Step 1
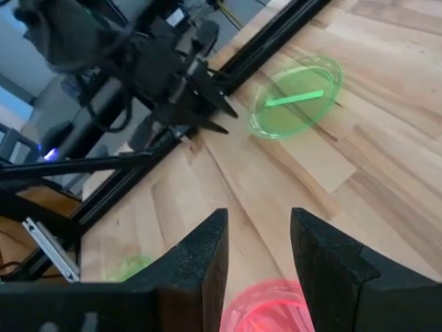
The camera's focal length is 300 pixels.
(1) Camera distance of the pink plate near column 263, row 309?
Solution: Around 302 millimeters.
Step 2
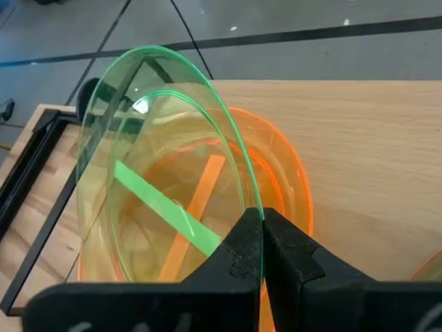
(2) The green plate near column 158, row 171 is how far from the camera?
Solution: I'd estimate 178 millimeters.
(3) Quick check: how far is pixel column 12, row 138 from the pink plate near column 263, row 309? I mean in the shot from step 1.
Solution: About 3336 millimeters.
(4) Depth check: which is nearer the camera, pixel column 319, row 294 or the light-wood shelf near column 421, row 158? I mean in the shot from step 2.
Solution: It's pixel column 319, row 294.
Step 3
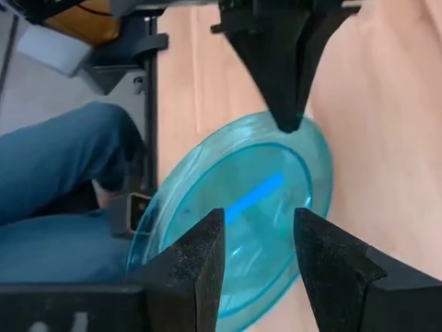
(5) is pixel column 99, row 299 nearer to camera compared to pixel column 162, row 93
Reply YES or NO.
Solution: YES.
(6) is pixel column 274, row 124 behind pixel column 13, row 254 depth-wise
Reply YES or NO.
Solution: NO.
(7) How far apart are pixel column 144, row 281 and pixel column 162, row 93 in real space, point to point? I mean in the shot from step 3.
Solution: Roughly 377 millimeters.
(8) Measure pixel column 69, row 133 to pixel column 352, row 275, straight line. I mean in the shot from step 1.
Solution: 900 millimeters
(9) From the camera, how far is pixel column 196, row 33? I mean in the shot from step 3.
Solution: The camera is 419 millimeters from pixel column 196, row 33.
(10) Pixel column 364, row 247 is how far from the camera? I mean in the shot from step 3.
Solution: Depth: 72 millimeters.
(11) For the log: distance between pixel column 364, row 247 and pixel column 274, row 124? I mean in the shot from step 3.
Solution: Somewhere around 136 millimeters.
